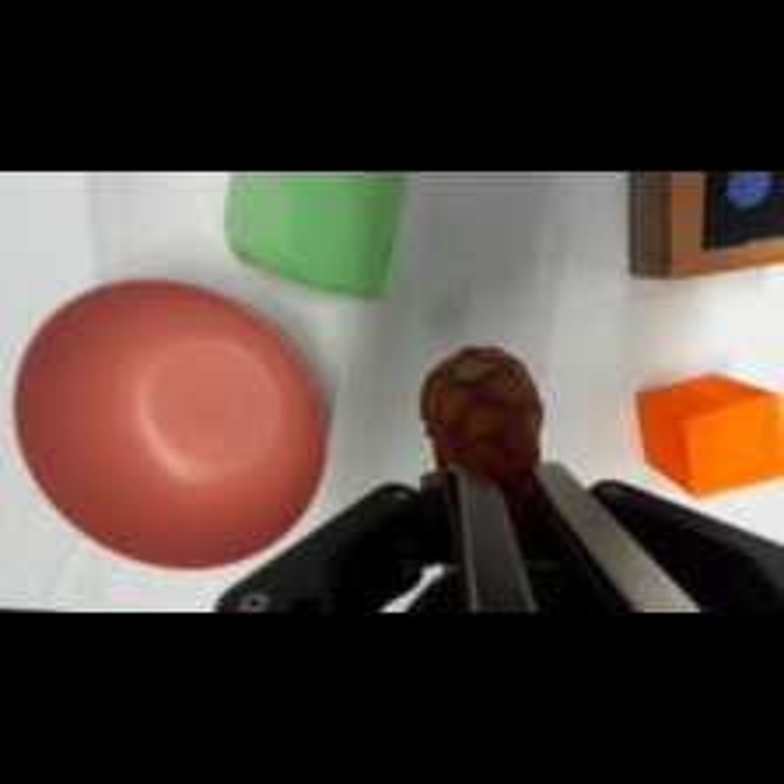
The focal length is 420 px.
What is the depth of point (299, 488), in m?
0.274
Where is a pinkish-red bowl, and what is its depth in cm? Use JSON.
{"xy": [166, 421], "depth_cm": 30.0}
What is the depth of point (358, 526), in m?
0.099
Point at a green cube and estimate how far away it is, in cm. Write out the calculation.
Pixel: (316, 229)
Edges: (225, 234), (393, 234)
Span in the image = 393 - 225 = 168 px
Real span ≈ 9.9 cm
Depth = focal length * real span / span in the image = 420 * 9.9 / 168 = 24.8 cm
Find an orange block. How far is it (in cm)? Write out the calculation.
Pixel: (712, 432)
Edges: (700, 380), (727, 489)
Span in the image = sqrt((727 - 700)^2 + (489 - 380)^2) = 112 px
Real span ≈ 7.2 cm
Depth = focal length * real span / span in the image = 420 * 7.2 / 112 = 27.0 cm
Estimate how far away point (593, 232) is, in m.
0.273
